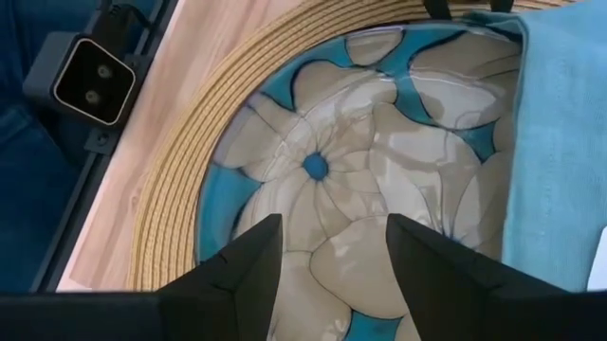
The spot at (285, 134) lies at a distance from the plate seen at (322, 180) of about 3.4 centimetres.
From the lens, the plate seen at (322, 180) is about 16.5 centimetres away.
The depth of the spot at (335, 296) exceeds that of the spot at (426, 271) by 7.2 centimetres.
The distance from the camera to the spot at (285, 134) comes out to 17.4 centimetres.
In terms of distance to the camera, between the spot at (230, 234) and the spot at (72, 288) the larger belongs to the spot at (72, 288).
By my estimate, the spot at (103, 101) is 19.9 centimetres from the camera.
The spot at (230, 234) and the spot at (335, 296) are 6.5 centimetres apart.
The spot at (279, 290) has a depth from the camera of 15.4 centimetres.
